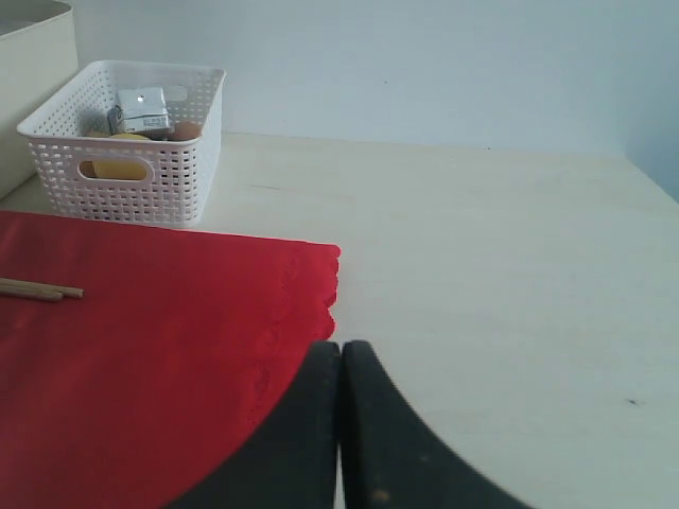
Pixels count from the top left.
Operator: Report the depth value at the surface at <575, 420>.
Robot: I'd estimate 13.3 inches.
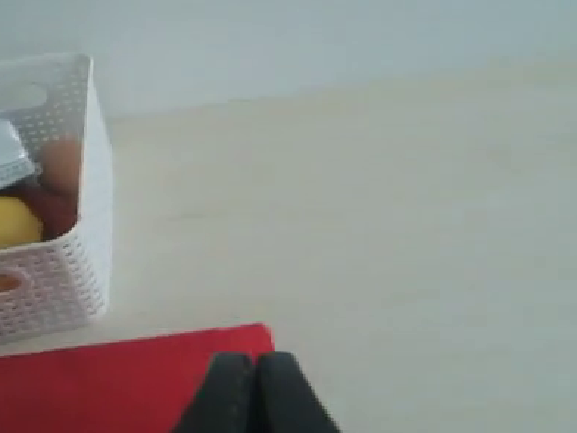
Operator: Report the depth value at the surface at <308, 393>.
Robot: I'd estimate 4.0 inches.
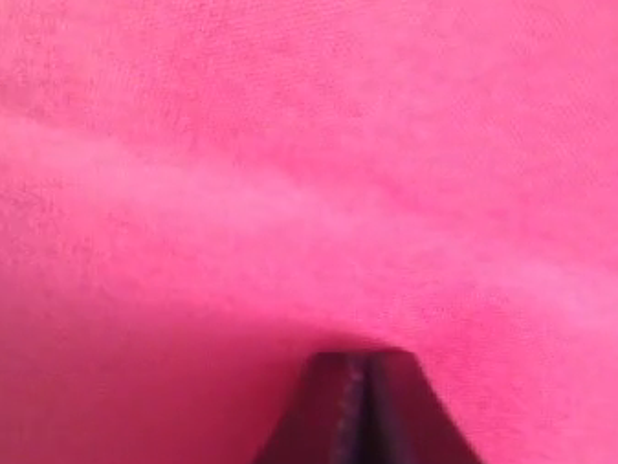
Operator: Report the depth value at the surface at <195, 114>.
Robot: I'd estimate 3.9 inches.
